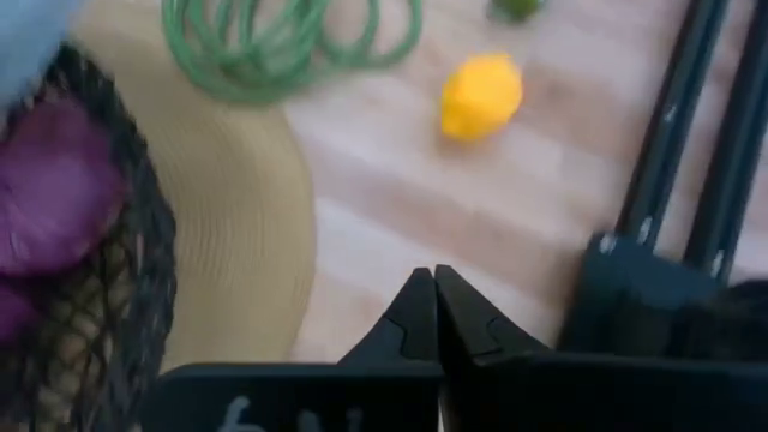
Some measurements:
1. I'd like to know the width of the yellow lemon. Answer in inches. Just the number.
2.2
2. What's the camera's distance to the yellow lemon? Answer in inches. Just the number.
10.2
